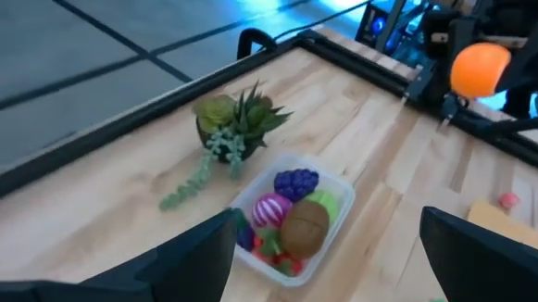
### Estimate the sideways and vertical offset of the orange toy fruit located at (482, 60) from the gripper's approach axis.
right 16 cm / up 6 cm

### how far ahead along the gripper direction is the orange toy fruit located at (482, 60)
20 cm

